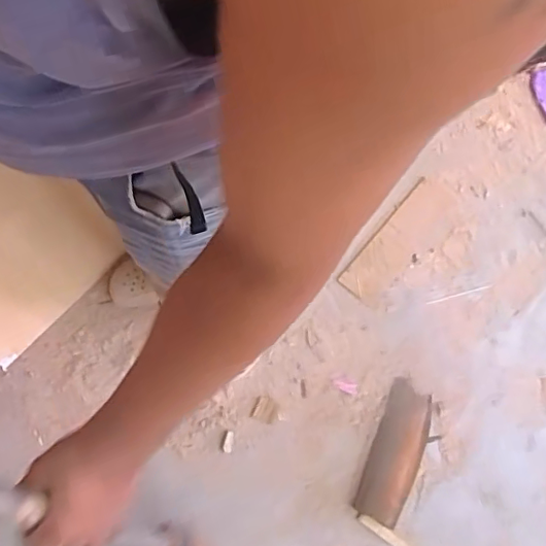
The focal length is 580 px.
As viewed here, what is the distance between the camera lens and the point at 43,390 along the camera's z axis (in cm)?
124.4

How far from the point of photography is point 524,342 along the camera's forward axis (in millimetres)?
1357

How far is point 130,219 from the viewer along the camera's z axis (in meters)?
0.544

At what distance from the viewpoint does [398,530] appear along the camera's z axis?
1.211m

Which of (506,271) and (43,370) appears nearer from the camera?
(43,370)

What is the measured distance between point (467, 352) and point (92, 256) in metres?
0.876

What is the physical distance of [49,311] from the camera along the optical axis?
1.257 metres

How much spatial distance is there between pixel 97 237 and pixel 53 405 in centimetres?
37.4

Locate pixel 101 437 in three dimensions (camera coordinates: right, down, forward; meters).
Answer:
(-0.133, 0.127, 0.446)

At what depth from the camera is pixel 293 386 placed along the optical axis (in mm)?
1304

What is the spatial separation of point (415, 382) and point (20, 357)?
0.881m

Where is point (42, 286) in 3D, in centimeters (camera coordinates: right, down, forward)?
(-48.0, 2.9, 119.8)

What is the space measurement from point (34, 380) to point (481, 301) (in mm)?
1039

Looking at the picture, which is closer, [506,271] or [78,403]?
[78,403]

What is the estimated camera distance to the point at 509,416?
1304 mm

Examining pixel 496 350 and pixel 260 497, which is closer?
pixel 260 497

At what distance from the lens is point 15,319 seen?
46.19 inches

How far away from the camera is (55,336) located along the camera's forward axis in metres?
1.280

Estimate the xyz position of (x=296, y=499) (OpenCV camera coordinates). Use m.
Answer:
(0.049, 0.481, 1.225)

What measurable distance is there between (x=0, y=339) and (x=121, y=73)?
1053mm

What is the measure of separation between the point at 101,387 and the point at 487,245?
978 mm
